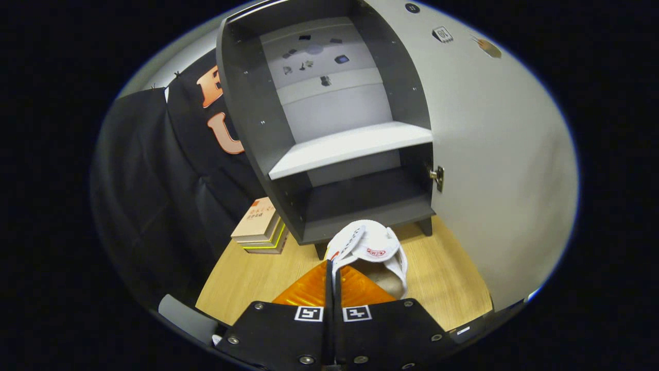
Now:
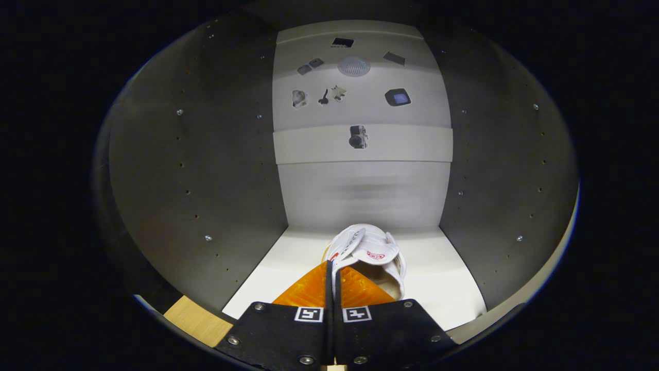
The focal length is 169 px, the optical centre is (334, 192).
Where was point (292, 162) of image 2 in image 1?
[290, 101]
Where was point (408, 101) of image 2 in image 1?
[347, 60]
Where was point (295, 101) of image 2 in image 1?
[285, 72]
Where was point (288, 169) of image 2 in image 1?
[289, 106]
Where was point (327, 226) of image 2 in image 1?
[319, 134]
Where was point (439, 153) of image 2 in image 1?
[374, 79]
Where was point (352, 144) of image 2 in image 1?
[323, 84]
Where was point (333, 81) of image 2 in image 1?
[305, 58]
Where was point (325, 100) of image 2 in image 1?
[303, 68]
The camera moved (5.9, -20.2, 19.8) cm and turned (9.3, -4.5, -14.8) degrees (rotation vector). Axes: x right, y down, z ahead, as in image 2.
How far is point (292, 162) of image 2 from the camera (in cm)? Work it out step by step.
In image 1: (290, 101)
Lens distortion: too large to triangulate
Depth by eye ≈ 30.0 cm
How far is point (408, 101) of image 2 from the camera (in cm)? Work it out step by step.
In image 1: (347, 60)
Lens distortion: too large to triangulate
Depth by eye ≈ 23.7 cm
